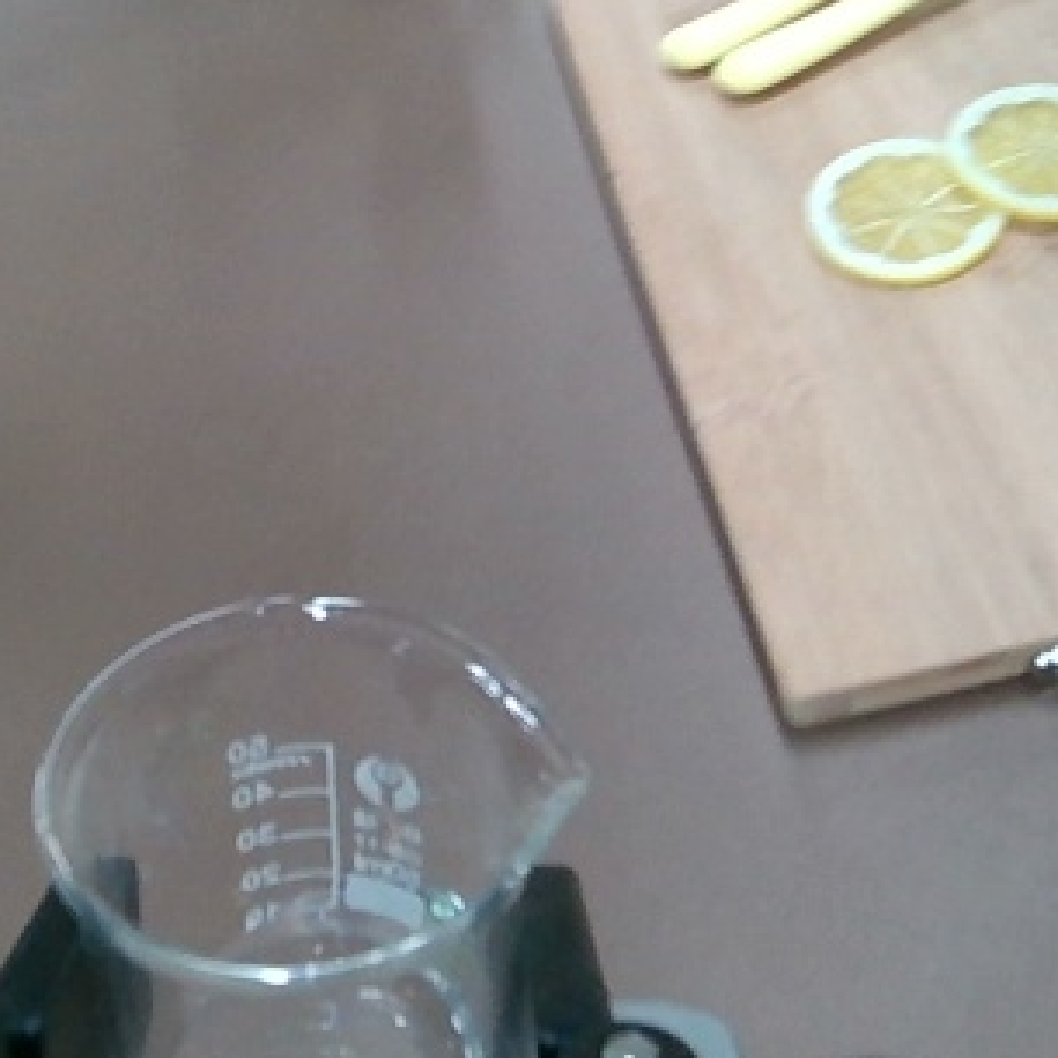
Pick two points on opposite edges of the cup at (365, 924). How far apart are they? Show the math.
Actual size ~ 4.5 cm
Endpoints: (113, 999), (525, 877)
Apparent size = sqrt((525 - 113)**2 + (999 - 877)**2) = 430 px
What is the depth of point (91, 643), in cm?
42.0
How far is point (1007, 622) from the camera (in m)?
0.32
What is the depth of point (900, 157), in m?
0.41
